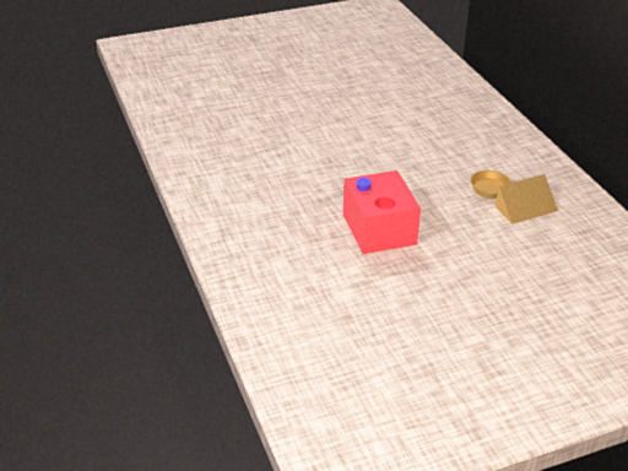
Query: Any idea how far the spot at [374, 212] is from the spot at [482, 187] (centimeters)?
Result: About 21.3 cm.
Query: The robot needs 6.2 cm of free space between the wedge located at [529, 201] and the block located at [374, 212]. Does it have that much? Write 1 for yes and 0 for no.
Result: 1
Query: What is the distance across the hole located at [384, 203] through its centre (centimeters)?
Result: About 2.6 cm.
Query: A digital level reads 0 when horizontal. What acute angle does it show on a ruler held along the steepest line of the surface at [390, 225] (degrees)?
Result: About 90 degrees.
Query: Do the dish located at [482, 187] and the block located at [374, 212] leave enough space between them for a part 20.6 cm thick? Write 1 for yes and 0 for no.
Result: 0
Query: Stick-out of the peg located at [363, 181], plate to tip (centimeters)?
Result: About 0.8 cm.
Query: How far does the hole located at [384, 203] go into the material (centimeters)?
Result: About 1.1 cm.
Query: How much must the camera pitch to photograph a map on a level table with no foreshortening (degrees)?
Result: About 51 degrees.
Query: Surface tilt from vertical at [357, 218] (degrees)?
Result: About 1 degree.
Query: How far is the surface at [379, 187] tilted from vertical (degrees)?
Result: About 90 degrees.
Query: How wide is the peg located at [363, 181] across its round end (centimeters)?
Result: About 1.9 cm.
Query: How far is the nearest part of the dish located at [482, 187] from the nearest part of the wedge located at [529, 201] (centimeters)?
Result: About 1.1 cm.
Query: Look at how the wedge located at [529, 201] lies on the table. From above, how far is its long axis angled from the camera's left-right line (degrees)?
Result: About 24 degrees.
